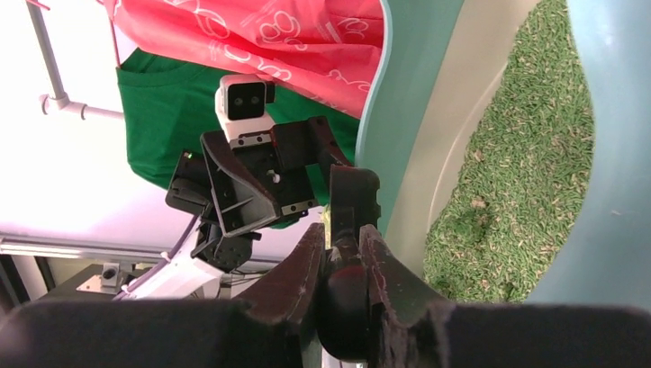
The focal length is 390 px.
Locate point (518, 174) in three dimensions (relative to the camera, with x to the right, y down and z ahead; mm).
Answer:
(177, -9, 345)

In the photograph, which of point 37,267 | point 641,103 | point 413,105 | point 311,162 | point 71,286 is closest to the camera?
point 641,103

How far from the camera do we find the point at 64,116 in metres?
0.62

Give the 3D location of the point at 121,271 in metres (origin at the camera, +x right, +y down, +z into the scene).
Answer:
(-0.515, 0.221, 1.010)

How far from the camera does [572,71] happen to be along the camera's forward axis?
0.29 metres

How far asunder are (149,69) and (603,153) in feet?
1.77

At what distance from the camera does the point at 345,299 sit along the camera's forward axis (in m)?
0.10

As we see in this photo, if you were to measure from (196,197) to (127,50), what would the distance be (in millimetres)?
226

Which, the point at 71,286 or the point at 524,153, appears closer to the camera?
the point at 524,153

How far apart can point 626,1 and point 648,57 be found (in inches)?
0.54

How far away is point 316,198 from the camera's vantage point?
0.41 m

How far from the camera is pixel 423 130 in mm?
397

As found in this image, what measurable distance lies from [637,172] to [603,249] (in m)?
0.02

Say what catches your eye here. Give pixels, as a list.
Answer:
- scoop handle [348,196]

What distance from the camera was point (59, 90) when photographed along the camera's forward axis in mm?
579

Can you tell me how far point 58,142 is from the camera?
2.237ft

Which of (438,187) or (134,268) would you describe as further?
(134,268)

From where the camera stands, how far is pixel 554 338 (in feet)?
0.10
